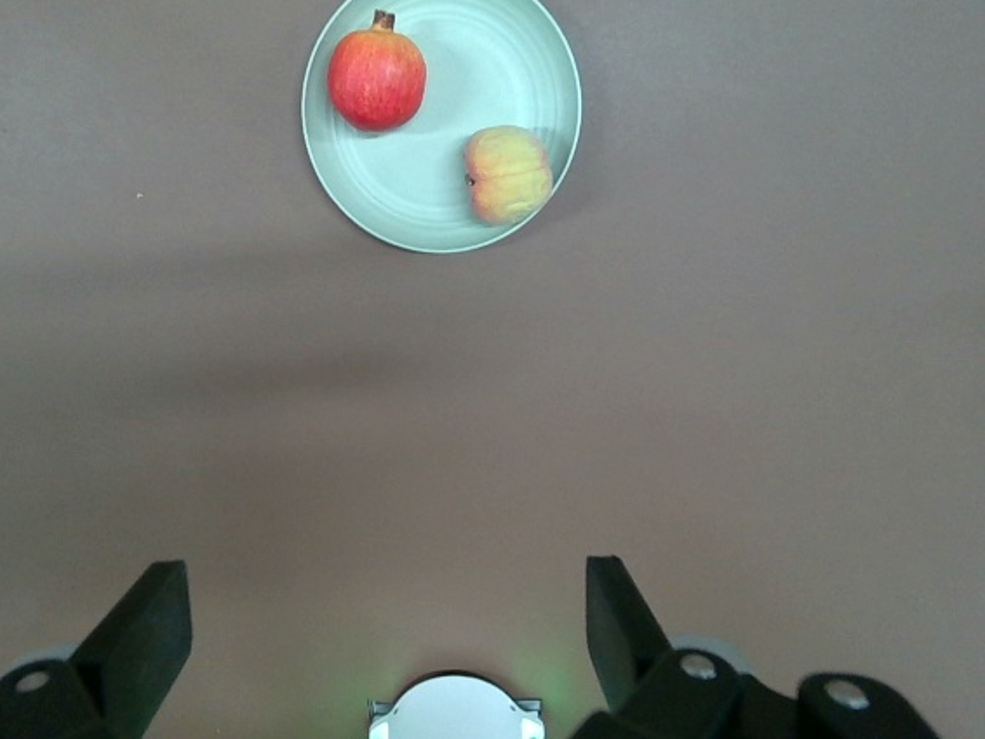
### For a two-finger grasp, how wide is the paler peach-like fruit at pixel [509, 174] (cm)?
about 6.2 centimeters

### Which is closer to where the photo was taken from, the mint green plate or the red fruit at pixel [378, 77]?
the red fruit

